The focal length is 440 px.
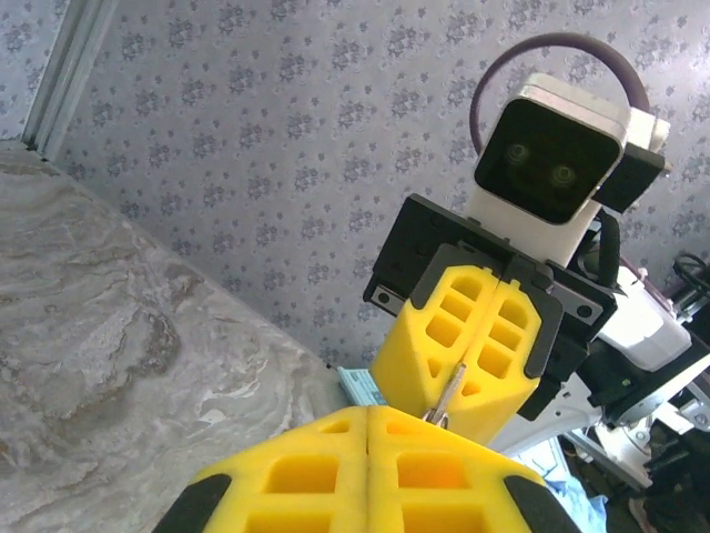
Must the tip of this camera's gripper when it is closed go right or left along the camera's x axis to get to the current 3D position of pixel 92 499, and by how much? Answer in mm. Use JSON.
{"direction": "left", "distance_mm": 251}

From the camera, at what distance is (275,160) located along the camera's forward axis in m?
0.74

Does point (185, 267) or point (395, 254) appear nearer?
point (395, 254)

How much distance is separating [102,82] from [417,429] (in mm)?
858

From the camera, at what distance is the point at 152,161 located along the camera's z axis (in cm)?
76.7

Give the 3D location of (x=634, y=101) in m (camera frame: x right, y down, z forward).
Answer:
(0.122, -0.074, 0.192)

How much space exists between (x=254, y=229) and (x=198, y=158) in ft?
0.51

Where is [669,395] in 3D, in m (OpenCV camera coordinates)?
(0.306, 0.127, 0.427)

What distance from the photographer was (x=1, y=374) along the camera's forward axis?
0.43 meters

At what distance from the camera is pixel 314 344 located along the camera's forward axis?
0.86 metres

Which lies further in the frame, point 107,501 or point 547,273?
point 107,501

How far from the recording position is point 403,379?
14.0 cm

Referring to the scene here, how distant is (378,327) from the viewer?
32.49 inches

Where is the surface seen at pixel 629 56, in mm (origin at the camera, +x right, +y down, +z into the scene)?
(386, -302, 616)

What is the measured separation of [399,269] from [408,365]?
7.3 cm

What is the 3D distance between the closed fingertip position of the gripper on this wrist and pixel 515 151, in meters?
0.11

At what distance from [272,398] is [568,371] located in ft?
1.70

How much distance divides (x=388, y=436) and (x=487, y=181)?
12.3 cm

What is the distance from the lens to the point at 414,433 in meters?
0.08

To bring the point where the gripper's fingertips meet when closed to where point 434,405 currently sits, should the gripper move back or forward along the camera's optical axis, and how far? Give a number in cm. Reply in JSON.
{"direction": "forward", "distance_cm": 3.5}

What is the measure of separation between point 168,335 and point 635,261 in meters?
0.74

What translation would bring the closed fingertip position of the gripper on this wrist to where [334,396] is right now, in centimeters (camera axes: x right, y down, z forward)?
(-4.5, 18.1, 63.4)

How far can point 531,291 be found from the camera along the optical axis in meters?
0.17

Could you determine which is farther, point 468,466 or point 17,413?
point 17,413

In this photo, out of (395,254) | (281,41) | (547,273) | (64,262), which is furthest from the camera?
(281,41)

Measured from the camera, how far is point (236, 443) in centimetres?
54.1

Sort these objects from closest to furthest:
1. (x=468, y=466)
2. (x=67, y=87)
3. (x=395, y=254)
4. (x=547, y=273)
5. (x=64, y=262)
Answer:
(x=468, y=466)
(x=547, y=273)
(x=395, y=254)
(x=64, y=262)
(x=67, y=87)
